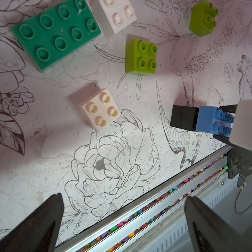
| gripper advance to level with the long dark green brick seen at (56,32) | 7 centimeters |
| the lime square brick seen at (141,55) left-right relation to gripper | right |
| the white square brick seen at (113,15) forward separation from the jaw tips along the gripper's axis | 10 centimeters |
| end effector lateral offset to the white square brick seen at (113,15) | left: 1 centimeter |
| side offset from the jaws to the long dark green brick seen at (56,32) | left: 6 centimeters |
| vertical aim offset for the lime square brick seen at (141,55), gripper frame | up: 8 centimeters |
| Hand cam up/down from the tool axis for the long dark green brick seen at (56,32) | up |
